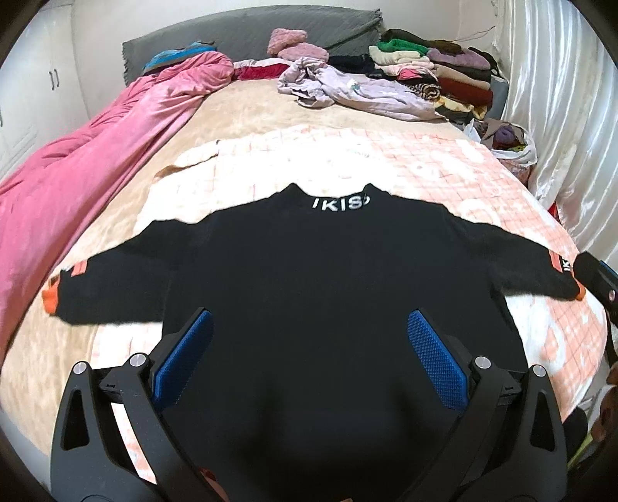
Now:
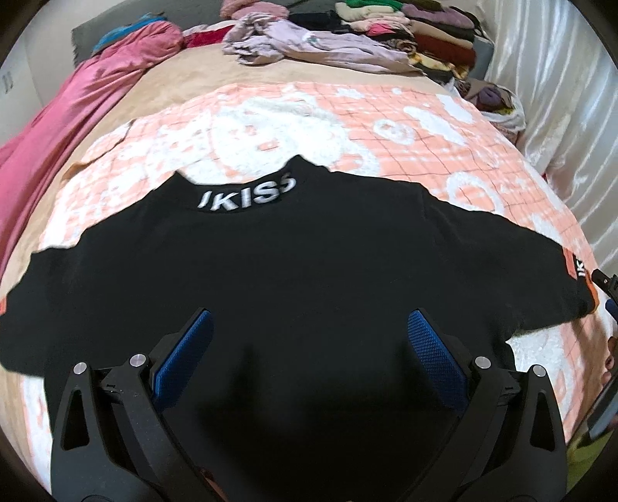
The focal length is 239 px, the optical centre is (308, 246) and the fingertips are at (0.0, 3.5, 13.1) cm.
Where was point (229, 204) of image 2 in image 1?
[333, 208]
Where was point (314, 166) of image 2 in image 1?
[380, 191]
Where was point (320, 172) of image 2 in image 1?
[384, 194]
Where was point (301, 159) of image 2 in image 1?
[372, 186]
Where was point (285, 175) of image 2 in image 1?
[365, 194]
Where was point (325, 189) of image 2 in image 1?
[388, 204]
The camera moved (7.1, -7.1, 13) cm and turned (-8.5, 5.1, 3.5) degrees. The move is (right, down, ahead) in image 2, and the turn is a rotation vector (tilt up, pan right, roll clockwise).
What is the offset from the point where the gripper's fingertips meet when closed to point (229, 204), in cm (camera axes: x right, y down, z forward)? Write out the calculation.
Same point in image 1: (333, 208)
Lens distortion: small
With the camera's turn undone = (333, 208) rotated by (8.5, -5.1, -3.5) degrees = (309, 170)
Parallax in x = 309 - 229 = 80 px
Pixels from centre = 309 - 308 = 1 px
Depth = (focal length * move right - pixels from centre * move ahead) / parallax = (239 * 7.1 - 1 * 13) / 80 = (1696.9 - 13) / 80 = 1683.9 / 80 = 21.0 cm
Right of the camera: about -7.3 cm
Down from the camera: about -3.8 cm
Offset = (right, down, depth) - fingertips = (-7.3, -3.8, 21.0) - (0.0, 3.5, 13.1) = (-7.3, -7.3, 7.9) cm
Would the fingertips close on that exact spot? no
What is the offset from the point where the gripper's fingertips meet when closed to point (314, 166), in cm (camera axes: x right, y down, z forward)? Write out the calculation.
Same point in image 1: (380, 191)
Lens distortion: too large to triangulate
Estimated depth: about 22.8 cm
Right of the camera: about 0.6 cm
Down from the camera: about -7.9 cm
Offset = (right, down, depth) - fingertips = (0.6, -7.9, 22.8) - (0.0, 3.5, 13.1) = (0.6, -11.4, 9.7) cm
Would the fingertips close on that exact spot? no
